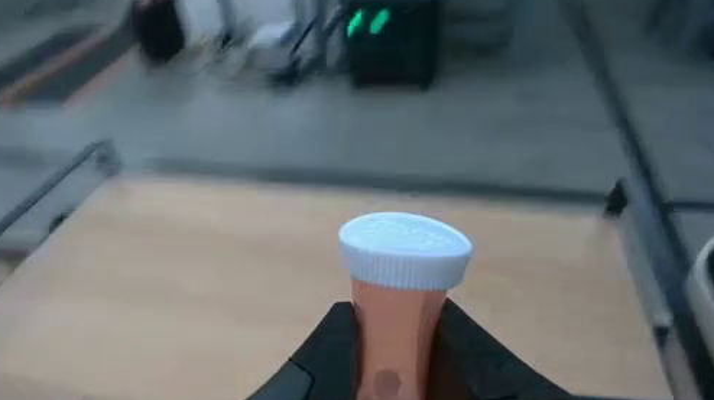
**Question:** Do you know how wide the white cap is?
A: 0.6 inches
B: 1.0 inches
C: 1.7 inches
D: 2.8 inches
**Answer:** B

